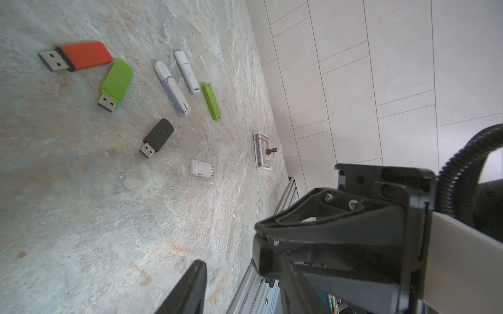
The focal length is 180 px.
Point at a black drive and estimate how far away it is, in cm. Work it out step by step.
Location: (158, 137)
Edge pixels: (143, 154), (169, 123)
Size in the image = sqrt((169 - 143)^2 + (154 - 123)^2) = 40 px
Physical size: about 4.7 cm
Depth = focal length * physical size / size in the image = 180 * 4.7 / 40 = 21.1 cm
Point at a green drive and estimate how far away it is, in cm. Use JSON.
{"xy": [115, 82], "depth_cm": 16.7}
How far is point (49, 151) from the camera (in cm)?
12.6
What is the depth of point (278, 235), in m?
0.103
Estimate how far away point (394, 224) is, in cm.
10.1
